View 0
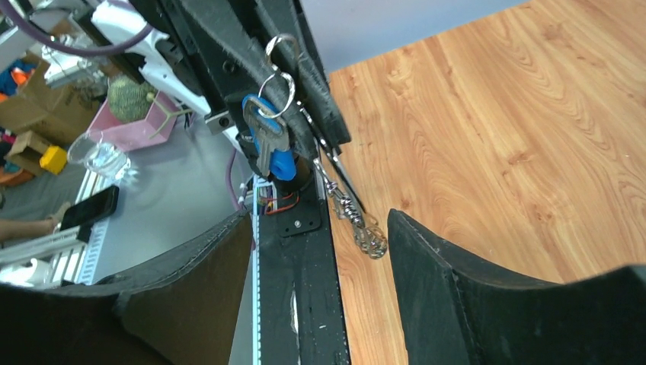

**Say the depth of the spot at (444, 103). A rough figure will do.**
55 centimeters

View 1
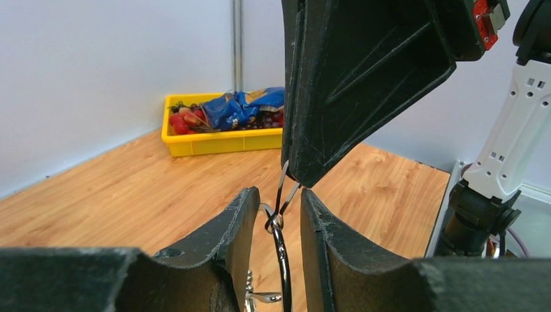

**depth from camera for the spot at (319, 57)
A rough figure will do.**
11 centimeters

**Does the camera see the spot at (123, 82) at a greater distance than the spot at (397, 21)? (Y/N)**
Y

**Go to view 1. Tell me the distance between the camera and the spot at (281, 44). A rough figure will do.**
92 centimeters

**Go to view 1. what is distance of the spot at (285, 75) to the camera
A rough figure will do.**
13 centimeters

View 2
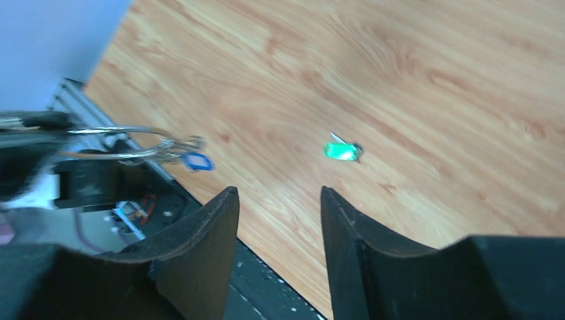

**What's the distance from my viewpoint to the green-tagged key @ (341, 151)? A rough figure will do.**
41 centimeters

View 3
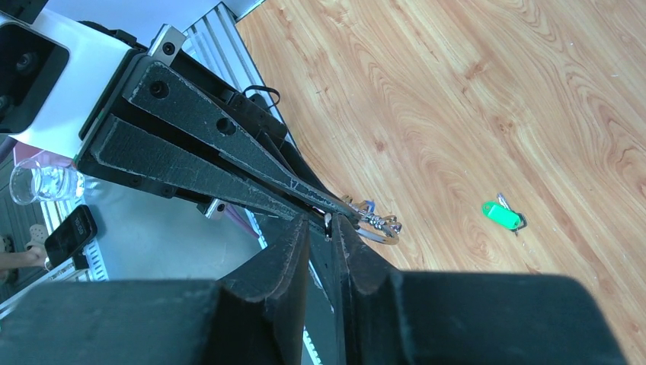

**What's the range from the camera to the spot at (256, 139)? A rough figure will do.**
19 centimeters

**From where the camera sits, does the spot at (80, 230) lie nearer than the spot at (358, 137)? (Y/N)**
N

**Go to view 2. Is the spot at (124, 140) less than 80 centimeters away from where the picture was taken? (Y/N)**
Y

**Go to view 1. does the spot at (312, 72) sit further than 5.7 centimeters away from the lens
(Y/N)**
Y

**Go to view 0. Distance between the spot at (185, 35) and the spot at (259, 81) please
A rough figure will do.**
7 centimeters

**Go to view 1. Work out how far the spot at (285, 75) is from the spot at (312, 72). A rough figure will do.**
2 centimeters

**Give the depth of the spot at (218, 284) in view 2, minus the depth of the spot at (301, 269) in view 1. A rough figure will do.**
-38 centimeters

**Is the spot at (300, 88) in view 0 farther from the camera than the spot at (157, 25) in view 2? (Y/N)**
N

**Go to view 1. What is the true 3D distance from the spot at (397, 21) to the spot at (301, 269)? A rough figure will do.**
44 centimeters

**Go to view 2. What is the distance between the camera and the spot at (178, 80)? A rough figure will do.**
52 centimeters

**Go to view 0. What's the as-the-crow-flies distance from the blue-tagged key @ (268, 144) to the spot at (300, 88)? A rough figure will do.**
3 centimeters

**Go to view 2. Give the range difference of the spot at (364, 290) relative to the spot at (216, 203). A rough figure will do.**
-5 centimeters

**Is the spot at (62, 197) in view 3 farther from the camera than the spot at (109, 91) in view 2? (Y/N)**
Y

